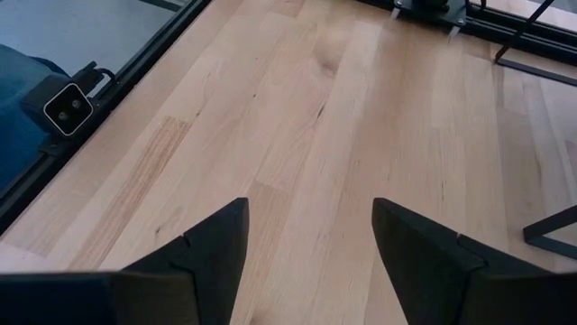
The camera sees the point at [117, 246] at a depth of 27 centimeters.
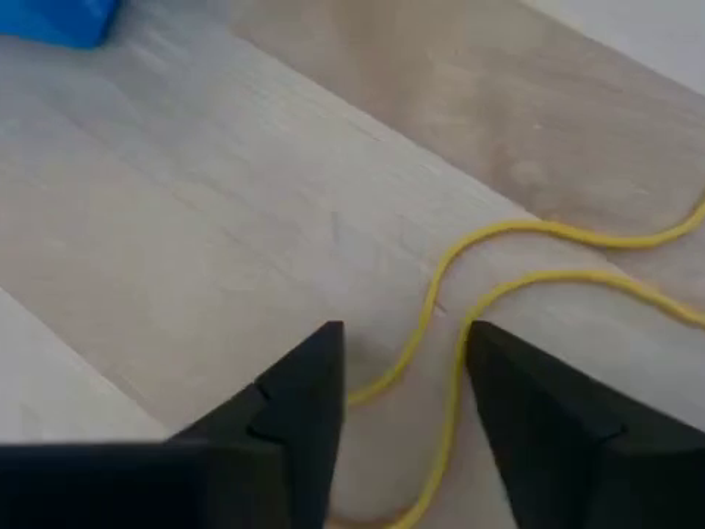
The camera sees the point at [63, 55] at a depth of 12 centimeters.
